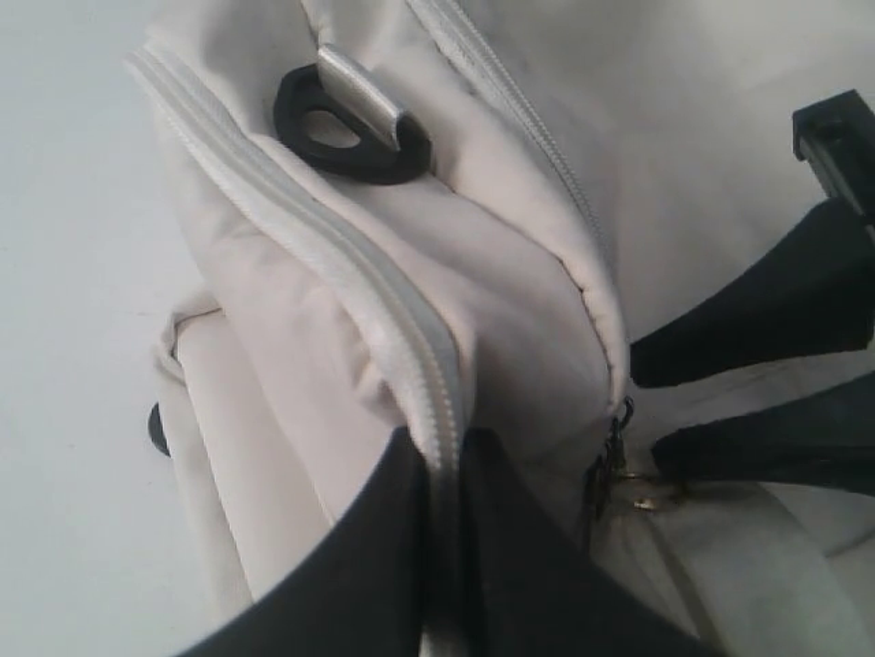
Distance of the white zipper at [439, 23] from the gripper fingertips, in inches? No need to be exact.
About 5 inches.
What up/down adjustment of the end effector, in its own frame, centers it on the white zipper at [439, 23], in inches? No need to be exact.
Move 3 inches up.
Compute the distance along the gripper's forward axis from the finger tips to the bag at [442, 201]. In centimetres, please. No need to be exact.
5 centimetres or so.
